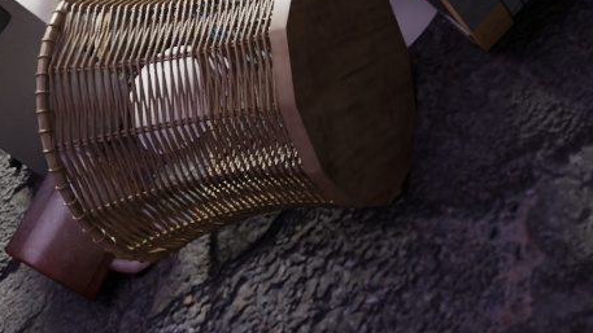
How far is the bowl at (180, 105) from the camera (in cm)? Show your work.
Opposite edges: (180, 45), (180, 149)
Actual size: about 9.4 cm
Size in the image = 149 - 45 = 104 px
Focal length: about 1190 px
Depth = focal length * actual size / size in the image = 1190 * 9.4 / 104 = 107.6 cm
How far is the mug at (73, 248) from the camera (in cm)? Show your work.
Opposite edges: (41, 181), (143, 271)
Actual size: about 11.5 cm
Size in the image = sqrt((143 - 41)^2 + (271 - 181)^2) = 136 px
Depth = focal length * actual size / size in the image = 1190 * 11.5 / 136 = 100.6 cm
